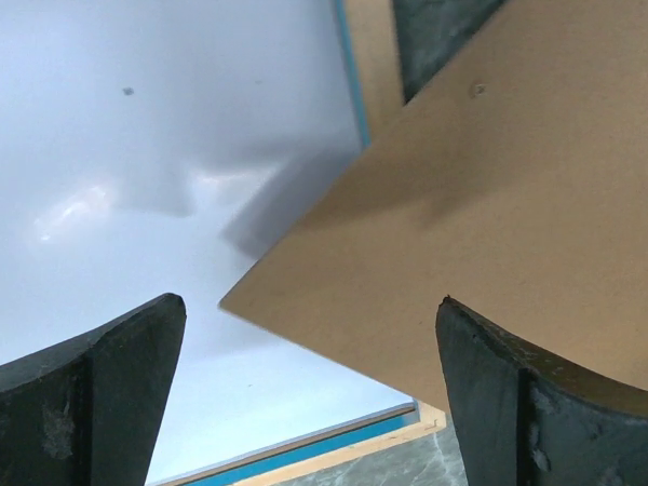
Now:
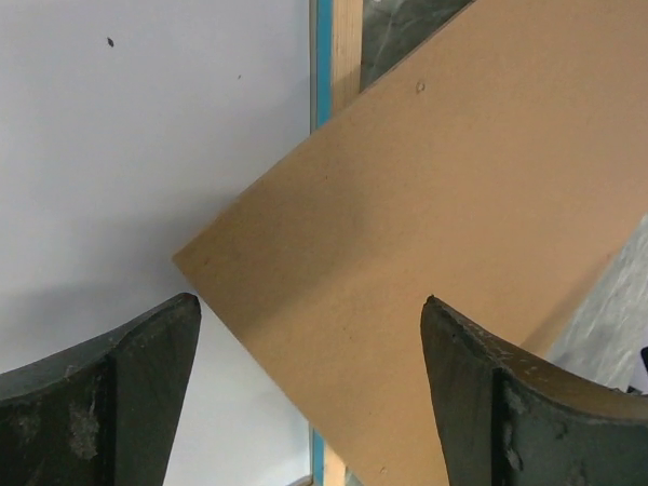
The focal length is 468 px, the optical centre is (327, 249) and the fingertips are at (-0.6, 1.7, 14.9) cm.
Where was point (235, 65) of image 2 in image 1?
[253, 69]
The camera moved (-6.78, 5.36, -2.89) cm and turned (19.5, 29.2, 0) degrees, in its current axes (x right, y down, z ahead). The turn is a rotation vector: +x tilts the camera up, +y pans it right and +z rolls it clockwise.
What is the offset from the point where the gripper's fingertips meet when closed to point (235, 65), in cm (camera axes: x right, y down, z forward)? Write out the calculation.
In image 1: (253, 69)
Lens distortion: small
Corrected for the turn = (253, 69) rotated by (-19.5, -29.2, 0) degrees = (-24, 218)
Parallax in x = -24 - 235 = -259 px
Pixels from centre = -24 - 327 = -351 px
Depth = (focal length * move right - pixels from centre * move ahead) / parallax = (468 * (-6.78) - (-351) * (-2.89)) / (-259) = (-3173.04 - 1014.39) / (-259) = -4187.43 / (-259) = 16.2 cm
Right of the camera = (x - centre x) * depth / focal length = (235 - 327) * 16.2 / 468 = -3.2 cm
Down from the camera = (y - centre y) * depth / focal length = (65 - 249) * 16.2 / 468 = -6.4 cm
From the fingertips = (right, down, depth) - fingertips = (-3.2, -6.4, 16.2) - (-0.6, 1.7, 14.9) = (-2.6, -8.1, 1.3) cm
Between the fingers? no
